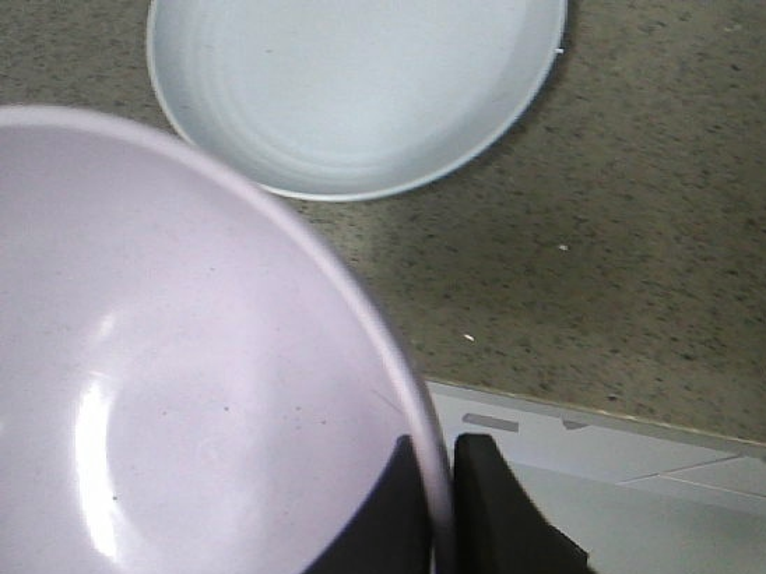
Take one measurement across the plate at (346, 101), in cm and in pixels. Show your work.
Real size ≈ 19.5 cm
Opposite edges: (160, 101), (531, 101)
Size in the image = 531 - 160 = 371 px
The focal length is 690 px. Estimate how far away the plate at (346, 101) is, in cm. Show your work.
Depth = focal length × real size / size in the image = 690 × 19.5 / 371 = 36.3 cm
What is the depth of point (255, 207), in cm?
12.8
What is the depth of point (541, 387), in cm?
32.9
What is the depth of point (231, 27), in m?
0.395
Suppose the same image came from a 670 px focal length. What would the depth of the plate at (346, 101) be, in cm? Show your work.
Depth = focal length × real size / size in the image = 670 × 19.5 / 371 = 35.2 cm
